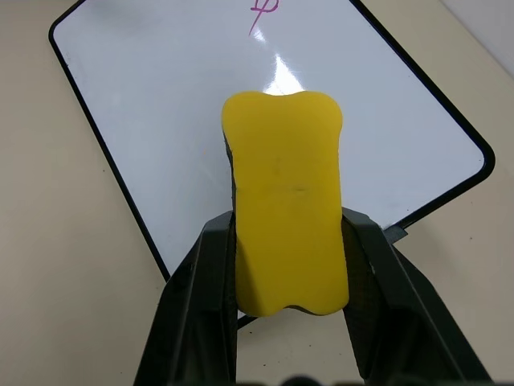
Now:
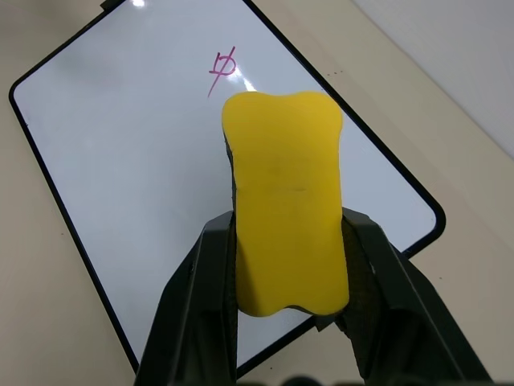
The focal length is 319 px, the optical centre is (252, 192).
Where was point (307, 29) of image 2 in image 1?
out of view
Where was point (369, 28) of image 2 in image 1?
out of view
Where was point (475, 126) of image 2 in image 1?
out of view
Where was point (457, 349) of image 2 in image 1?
on the gripper
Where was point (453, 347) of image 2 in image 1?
on the gripper
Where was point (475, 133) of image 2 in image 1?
out of view
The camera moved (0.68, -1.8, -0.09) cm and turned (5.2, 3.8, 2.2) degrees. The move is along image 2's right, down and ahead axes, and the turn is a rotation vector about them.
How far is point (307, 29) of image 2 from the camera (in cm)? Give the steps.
Match in image 1: out of view, so can't triangulate
Depth by eye ≈ 22.5 cm
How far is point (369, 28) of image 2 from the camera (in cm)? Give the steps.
Match in image 1: out of view, so can't triangulate
Depth by eye ≈ 22.6 cm
